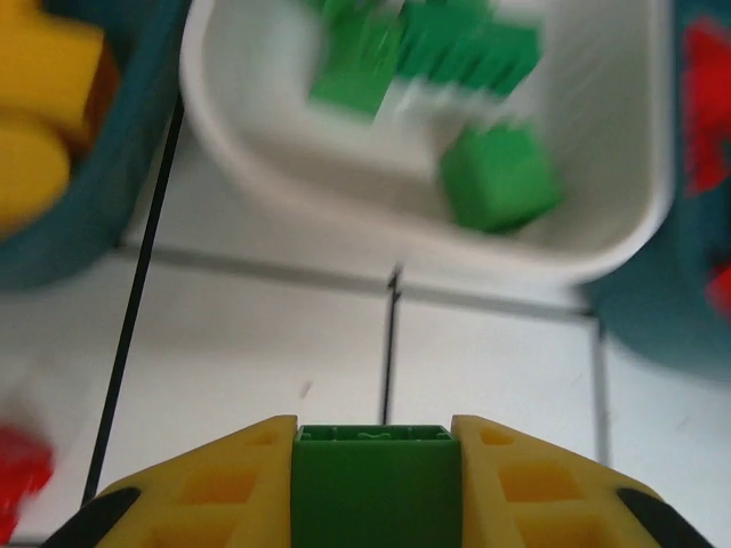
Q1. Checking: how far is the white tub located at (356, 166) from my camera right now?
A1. approximately 20.0 cm

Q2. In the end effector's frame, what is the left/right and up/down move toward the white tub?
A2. 0.5 cm left, 2.7 cm up

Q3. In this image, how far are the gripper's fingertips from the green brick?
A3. approximately 2.9 cm

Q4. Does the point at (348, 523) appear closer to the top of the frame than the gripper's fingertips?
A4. no

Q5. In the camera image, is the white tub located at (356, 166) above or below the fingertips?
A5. above

